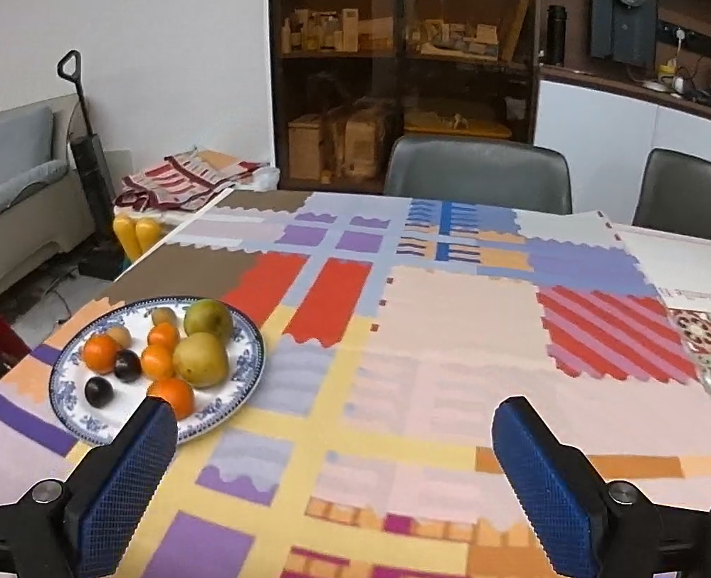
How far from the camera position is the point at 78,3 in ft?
4.912

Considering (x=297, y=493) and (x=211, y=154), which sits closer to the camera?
(x=297, y=493)

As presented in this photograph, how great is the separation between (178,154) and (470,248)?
1.483 meters

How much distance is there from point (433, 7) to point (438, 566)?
1513 millimetres

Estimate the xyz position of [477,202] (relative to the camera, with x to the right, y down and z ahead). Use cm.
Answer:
(23.6, -16.4, 80.9)

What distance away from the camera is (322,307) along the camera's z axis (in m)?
0.490

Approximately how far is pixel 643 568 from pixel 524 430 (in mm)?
47

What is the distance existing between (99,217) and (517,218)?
1.931 metres

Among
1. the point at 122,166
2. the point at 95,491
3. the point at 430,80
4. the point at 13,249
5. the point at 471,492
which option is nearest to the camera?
the point at 95,491

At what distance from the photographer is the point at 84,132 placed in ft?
5.697

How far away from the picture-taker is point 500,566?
0.236 meters

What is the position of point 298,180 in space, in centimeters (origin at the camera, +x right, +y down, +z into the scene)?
(-20.3, -38.9, 153.5)

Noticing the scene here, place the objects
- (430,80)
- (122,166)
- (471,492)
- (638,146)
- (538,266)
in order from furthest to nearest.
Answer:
(122,166), (430,80), (638,146), (538,266), (471,492)

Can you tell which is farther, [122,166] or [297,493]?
[122,166]

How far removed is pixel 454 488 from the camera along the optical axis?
0.962ft

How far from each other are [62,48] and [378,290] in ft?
7.376

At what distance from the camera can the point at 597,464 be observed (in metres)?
0.299

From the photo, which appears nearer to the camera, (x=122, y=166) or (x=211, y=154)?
(x=211, y=154)

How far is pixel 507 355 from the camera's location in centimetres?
42.2

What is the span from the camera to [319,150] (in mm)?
1485

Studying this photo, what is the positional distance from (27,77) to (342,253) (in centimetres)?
242.2

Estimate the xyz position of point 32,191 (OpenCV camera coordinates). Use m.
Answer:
(-1.465, -0.438, 1.565)

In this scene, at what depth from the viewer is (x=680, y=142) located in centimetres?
101.5
